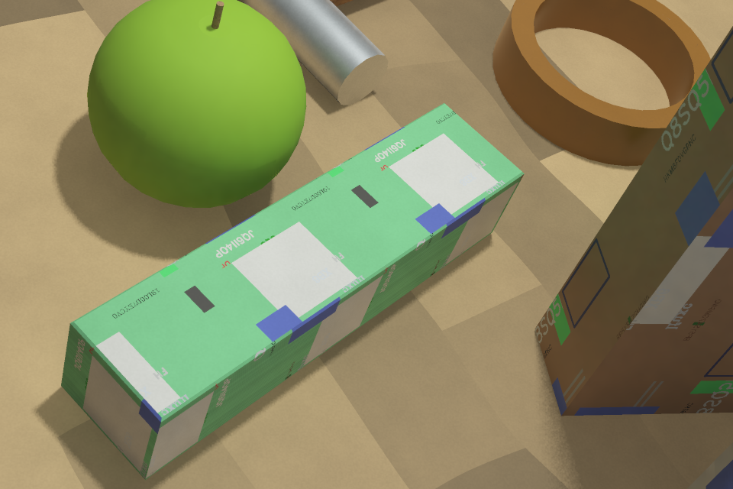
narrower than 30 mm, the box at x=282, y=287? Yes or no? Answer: No
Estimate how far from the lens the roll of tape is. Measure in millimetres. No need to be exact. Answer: 513 mm
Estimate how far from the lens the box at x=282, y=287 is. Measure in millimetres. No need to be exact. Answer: 396 mm
